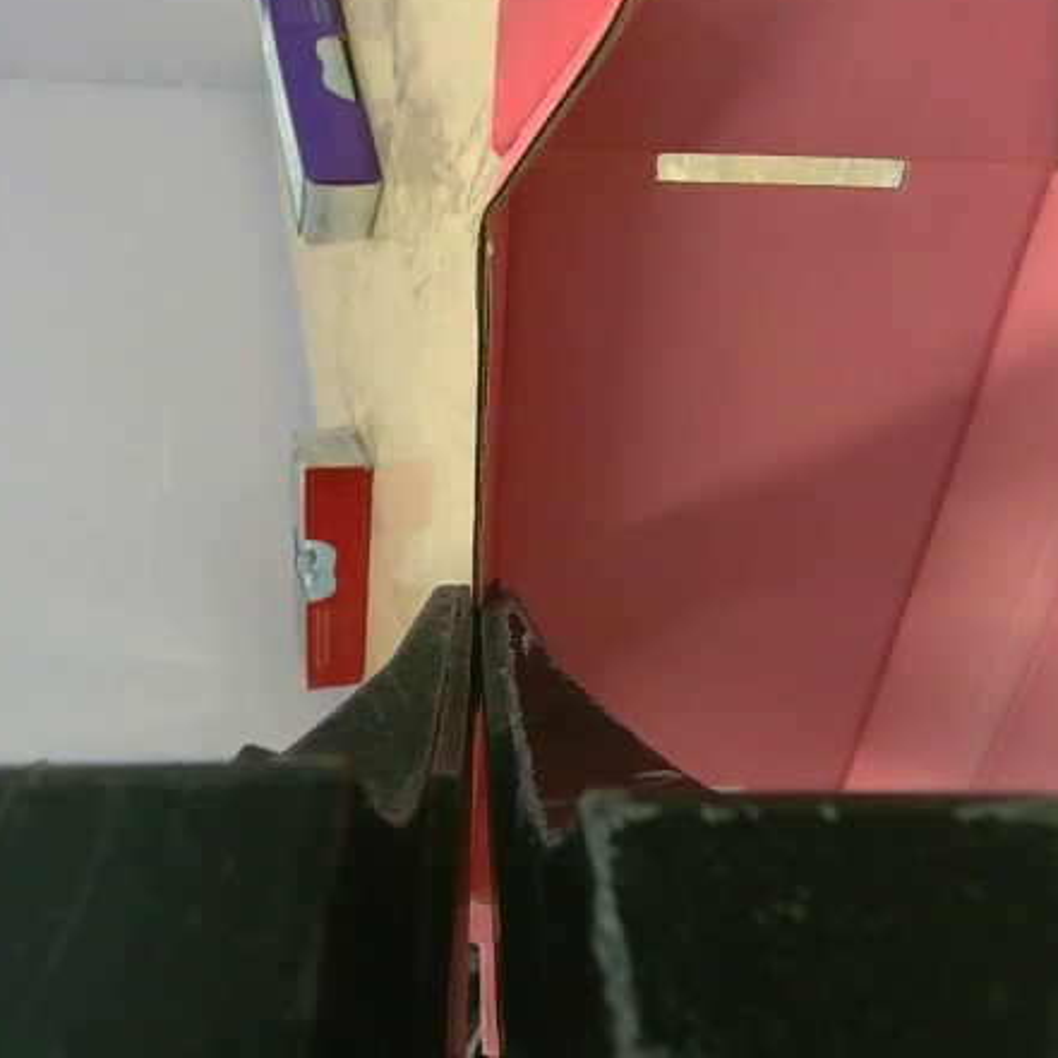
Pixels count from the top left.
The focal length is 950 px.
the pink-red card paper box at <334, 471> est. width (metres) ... 0.045
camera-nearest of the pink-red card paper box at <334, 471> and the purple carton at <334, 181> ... purple carton
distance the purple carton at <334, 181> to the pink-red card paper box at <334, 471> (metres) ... 0.173
